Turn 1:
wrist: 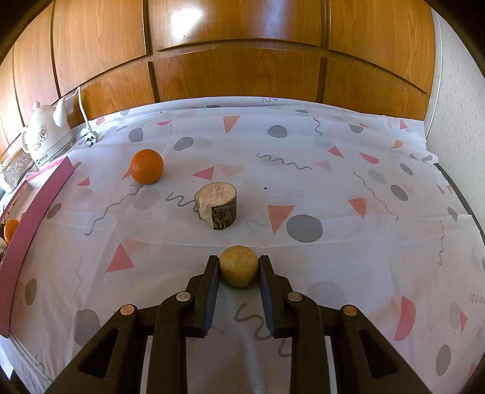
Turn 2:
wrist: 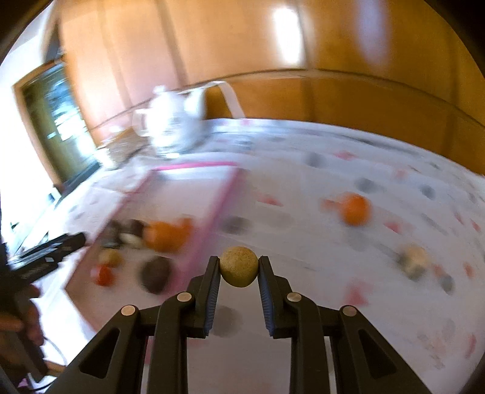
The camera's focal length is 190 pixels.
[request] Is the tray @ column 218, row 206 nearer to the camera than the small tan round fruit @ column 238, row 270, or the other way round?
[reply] The small tan round fruit
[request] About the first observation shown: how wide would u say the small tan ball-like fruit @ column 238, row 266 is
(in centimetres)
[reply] 2.3 cm
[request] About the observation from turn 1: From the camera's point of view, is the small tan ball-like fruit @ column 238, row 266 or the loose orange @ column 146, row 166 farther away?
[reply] The loose orange
